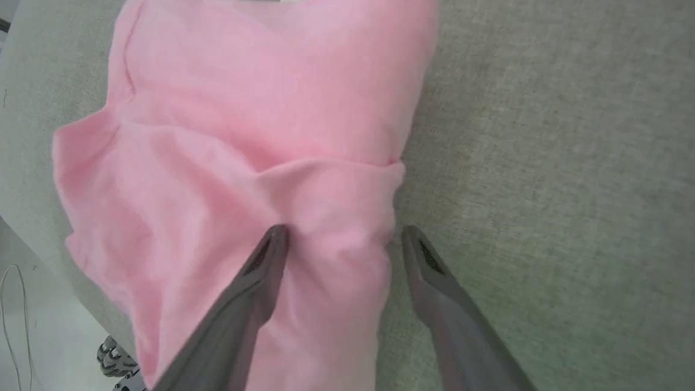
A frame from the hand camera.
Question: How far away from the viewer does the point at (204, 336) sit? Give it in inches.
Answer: Roughly 2.5 in.

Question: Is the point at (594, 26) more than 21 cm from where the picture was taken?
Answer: No.

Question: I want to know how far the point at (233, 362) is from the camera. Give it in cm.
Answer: Roughly 6.3 cm.

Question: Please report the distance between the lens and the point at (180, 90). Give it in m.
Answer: Roughly 0.133 m.

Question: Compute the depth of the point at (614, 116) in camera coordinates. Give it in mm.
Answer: Roughly 100 mm.

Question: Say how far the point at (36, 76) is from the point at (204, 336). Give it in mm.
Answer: Roughly 363 mm.

